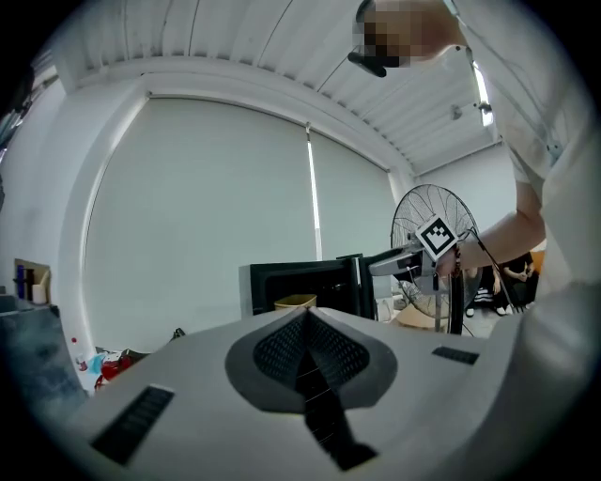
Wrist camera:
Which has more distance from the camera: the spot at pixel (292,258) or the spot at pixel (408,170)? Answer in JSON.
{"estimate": "spot at pixel (408,170)"}
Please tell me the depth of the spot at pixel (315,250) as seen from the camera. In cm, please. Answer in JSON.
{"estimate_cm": 114.8}
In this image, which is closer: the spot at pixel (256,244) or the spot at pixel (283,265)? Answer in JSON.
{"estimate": "spot at pixel (283,265)"}
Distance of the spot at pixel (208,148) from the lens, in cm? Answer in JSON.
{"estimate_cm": 82.7}
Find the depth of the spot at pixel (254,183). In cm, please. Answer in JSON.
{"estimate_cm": 97.7}
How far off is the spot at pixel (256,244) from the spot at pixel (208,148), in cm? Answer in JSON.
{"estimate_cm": 80.3}
